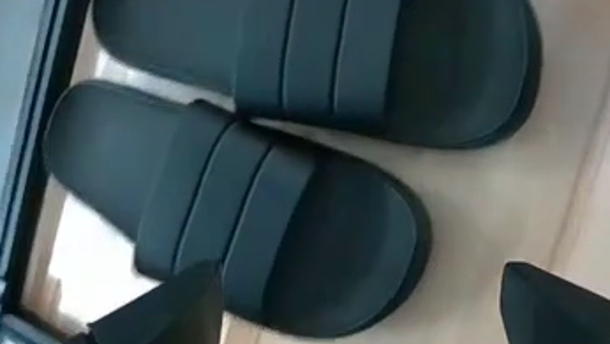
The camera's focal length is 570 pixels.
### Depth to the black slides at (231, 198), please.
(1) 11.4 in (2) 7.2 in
(1)

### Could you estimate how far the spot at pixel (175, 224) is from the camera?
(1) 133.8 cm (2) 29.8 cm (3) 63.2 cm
(2)

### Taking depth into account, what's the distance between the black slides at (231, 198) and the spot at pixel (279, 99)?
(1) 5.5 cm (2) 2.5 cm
(1)

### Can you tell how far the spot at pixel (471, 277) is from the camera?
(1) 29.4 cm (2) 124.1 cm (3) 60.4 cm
(1)

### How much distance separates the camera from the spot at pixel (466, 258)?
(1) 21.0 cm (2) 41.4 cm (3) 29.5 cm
(3)

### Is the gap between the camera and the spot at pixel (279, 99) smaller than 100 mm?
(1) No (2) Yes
(1)

